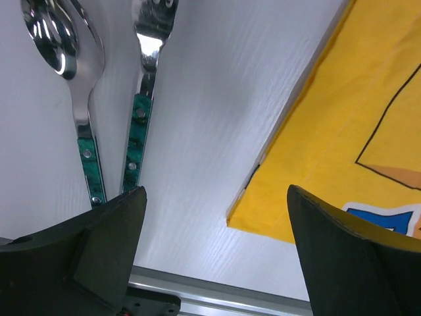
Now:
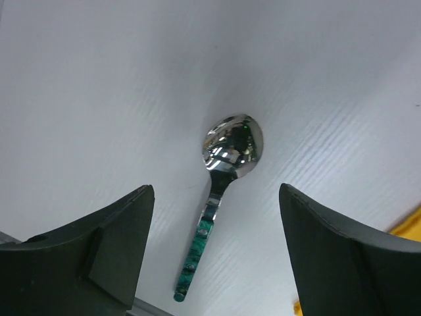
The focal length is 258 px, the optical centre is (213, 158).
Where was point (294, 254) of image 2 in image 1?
on the gripper
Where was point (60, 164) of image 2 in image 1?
out of view
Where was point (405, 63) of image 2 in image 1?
out of view
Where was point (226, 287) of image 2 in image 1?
[150, 215]
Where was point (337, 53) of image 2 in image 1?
out of view
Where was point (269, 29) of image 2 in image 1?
out of view
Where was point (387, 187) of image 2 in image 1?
[269, 45]
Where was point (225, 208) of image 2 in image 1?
[106, 121]
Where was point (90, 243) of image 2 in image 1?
on the gripper
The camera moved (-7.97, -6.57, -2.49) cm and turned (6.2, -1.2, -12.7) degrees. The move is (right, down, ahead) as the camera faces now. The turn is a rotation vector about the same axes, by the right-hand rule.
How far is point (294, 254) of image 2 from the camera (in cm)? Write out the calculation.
Same point in image 1: it moves with the camera, so can't triangulate
Depth: about 12.2 cm
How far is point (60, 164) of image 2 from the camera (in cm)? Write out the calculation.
Same point in image 1: out of view, so can't triangulate
Depth: about 22.1 cm
